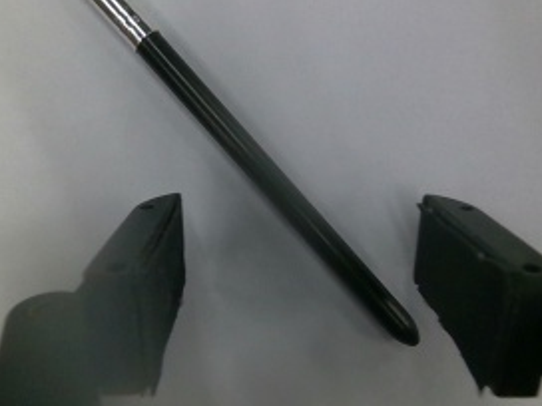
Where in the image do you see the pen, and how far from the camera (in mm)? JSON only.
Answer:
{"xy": [240, 144], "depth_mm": 107}

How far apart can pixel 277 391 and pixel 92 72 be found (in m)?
0.10

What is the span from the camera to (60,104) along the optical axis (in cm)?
11.2

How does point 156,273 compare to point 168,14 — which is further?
point 168,14

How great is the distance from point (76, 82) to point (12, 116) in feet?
0.07

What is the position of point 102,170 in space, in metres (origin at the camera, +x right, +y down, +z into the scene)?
(-0.045, -0.009, 0.113)

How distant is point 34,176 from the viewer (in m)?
0.11

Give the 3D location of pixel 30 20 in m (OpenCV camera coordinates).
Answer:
(-0.062, -0.047, 0.110)

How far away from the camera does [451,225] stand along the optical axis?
0.267 ft

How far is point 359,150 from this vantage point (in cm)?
11.1

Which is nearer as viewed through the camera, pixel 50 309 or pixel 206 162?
pixel 50 309

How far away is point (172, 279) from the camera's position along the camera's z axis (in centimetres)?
8.5

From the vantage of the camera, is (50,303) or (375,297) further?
(375,297)

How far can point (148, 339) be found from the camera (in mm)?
68

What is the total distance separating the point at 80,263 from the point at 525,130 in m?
0.12

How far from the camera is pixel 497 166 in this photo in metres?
0.11

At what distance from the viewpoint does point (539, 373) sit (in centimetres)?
6.9

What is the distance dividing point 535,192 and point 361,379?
66 mm
